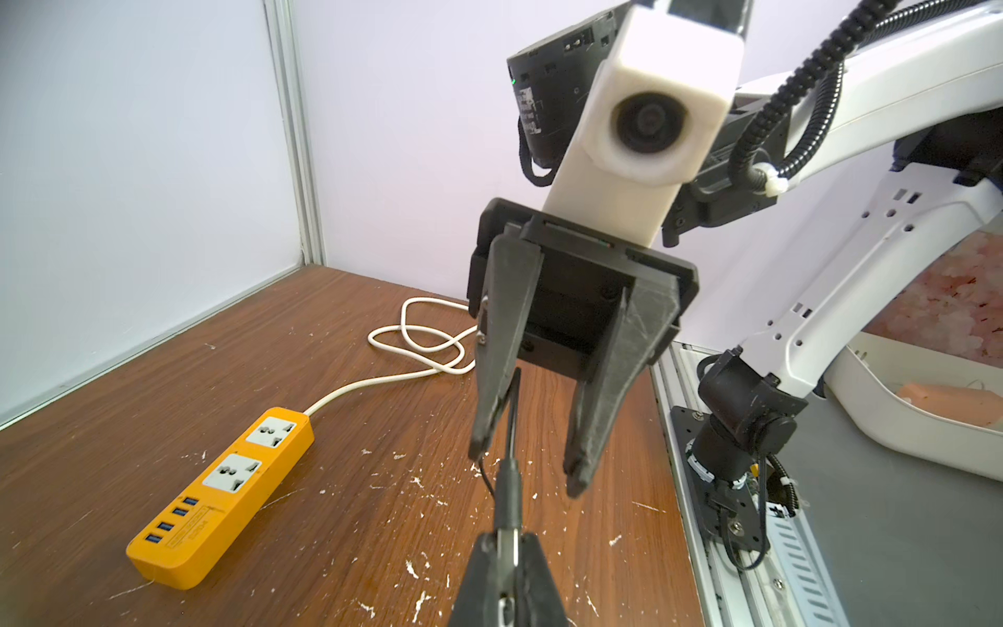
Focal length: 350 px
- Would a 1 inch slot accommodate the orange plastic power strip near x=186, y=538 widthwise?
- no
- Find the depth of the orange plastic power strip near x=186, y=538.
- 274 millimeters
